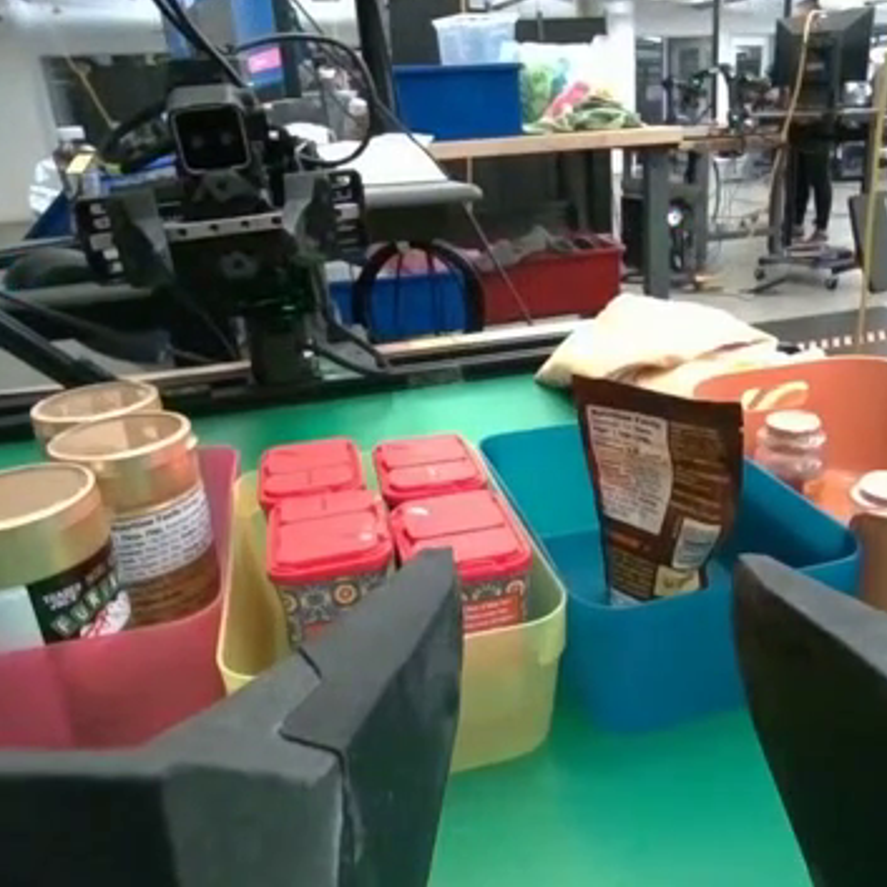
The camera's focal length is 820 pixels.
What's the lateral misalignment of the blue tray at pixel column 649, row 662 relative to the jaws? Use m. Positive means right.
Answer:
0.038
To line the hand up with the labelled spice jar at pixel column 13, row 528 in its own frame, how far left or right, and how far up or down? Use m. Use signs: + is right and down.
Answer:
(-0.184, 0.068)
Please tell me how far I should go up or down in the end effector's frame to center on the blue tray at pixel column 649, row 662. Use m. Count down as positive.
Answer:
0.131
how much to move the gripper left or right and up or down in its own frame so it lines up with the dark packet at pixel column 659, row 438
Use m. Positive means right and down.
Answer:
(0.050, 0.069)
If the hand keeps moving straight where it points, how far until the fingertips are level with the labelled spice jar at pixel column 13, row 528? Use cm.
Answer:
15.2
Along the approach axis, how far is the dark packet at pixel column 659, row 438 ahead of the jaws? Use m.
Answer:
0.244
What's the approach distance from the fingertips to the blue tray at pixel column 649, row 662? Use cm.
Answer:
16.6
